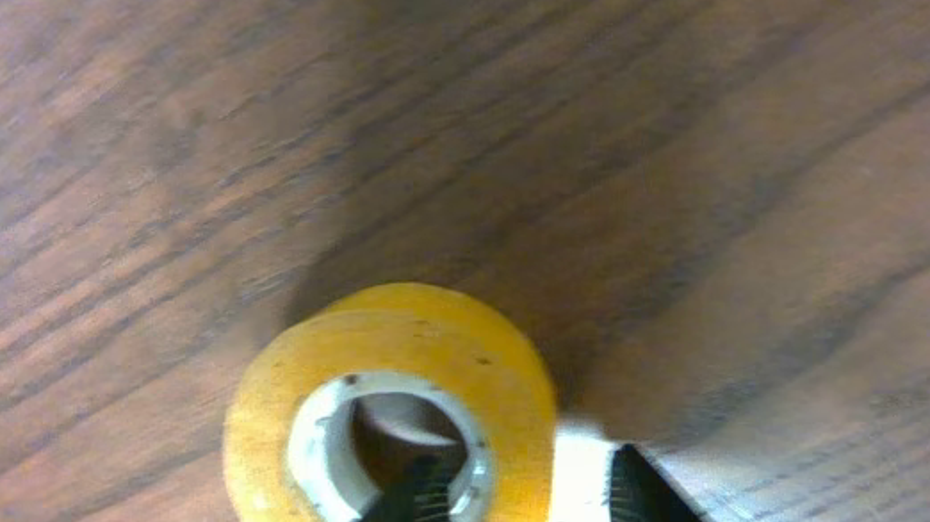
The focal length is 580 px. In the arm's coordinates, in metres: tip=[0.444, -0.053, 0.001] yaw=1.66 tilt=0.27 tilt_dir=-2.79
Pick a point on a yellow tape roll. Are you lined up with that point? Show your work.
Yellow tape roll: pixel (414, 330)
Where the gripper would land: (521, 496)
Offset right in the image ≈ -0.015 m
Offset up in the image ≈ 0.029 m
Image right, in the arm's axes = (cos(yaw), sin(yaw)) = (cos(1.66), sin(1.66)) = (-0.089, 0.996)
Image up, in the arm's axes = (-sin(yaw), cos(yaw)) = (-0.996, -0.089)
Move = offset right × image right + offset up × image up = -0.015 × (-0.089, 0.996) + 0.029 × (-0.996, -0.089) = (-0.028, -0.018) m
Goal = tip + move = (0.444, -0.053) + (-0.028, -0.018) = (0.416, -0.071) m
Length of the move = √((-0.028)² + (-0.018)²) = 0.033 m
Lined up (within 0.02 m)? 0.033 ≥ 0.02, so no
